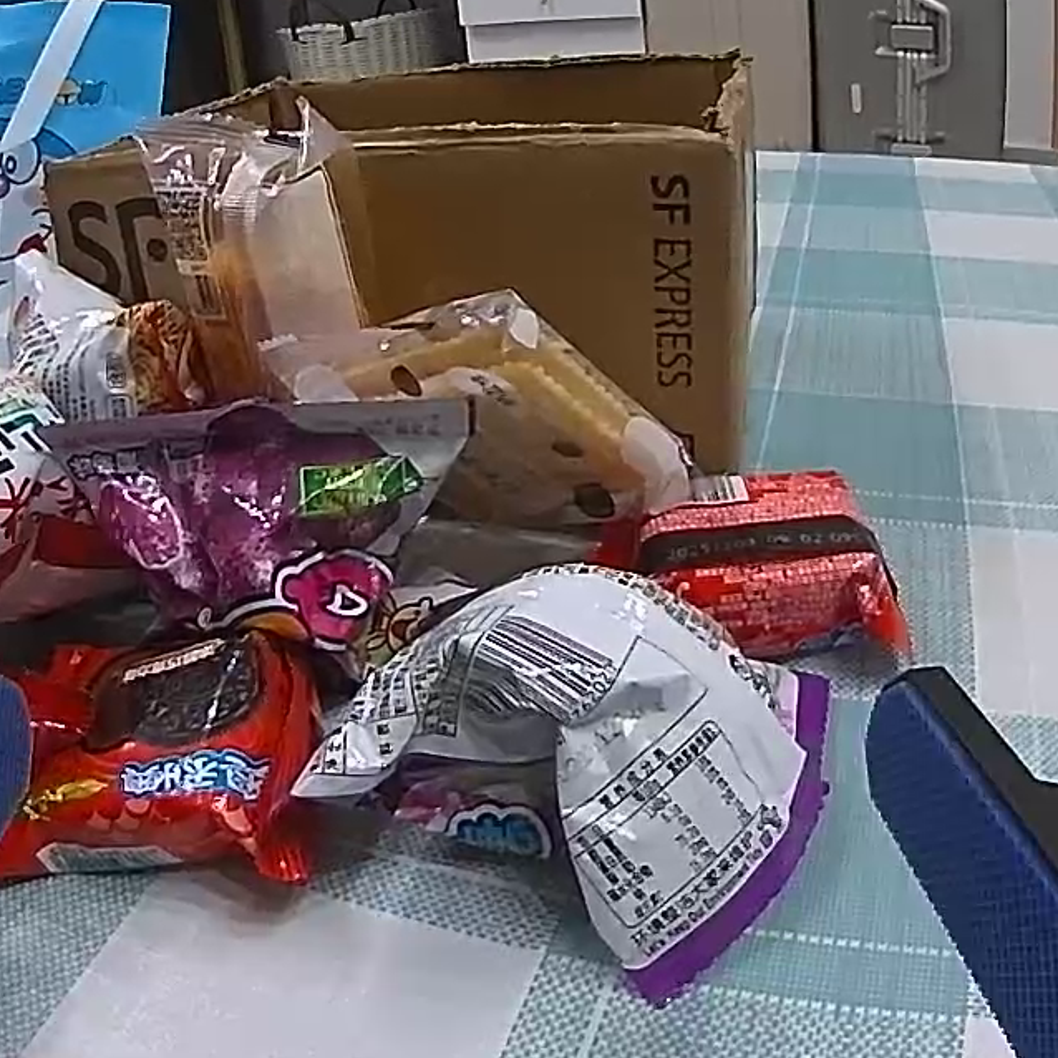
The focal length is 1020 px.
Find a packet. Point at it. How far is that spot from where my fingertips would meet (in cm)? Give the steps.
Where the fingertips would meet: at (456, 672), depth ≈ 12.9 cm
Packet: at (249, 514), depth ≈ 21.1 cm
Forward = object depth - fingertip depth = 21.1 - 12.9 = 8.2 cm
Right of the fingertips ≈ -4.3 cm
Down from the fingertips ≈ -1.1 cm
Straight-line distance = √(forward² + right² + down²) = √(8.2² + (-4.3)² + (-1.1)²) = 9.3 cm
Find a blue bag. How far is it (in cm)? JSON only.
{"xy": [0, 87], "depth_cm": 72.6}
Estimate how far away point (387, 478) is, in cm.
21.6
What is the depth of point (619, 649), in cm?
17.1
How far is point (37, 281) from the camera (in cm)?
28.6
